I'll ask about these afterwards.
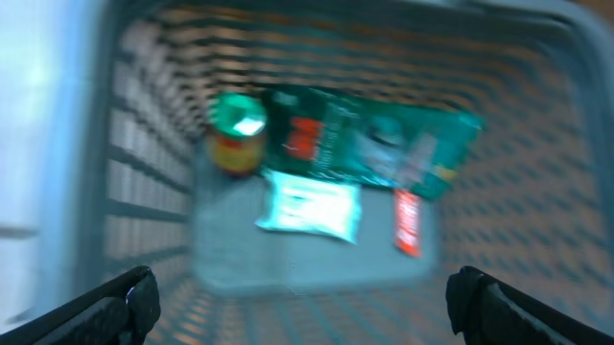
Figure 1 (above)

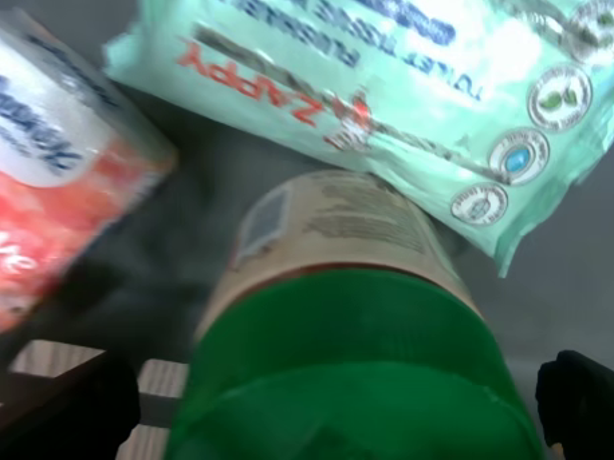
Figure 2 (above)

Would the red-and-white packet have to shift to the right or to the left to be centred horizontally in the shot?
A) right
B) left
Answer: A) right
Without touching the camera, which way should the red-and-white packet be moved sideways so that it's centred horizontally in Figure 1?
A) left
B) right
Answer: A) left
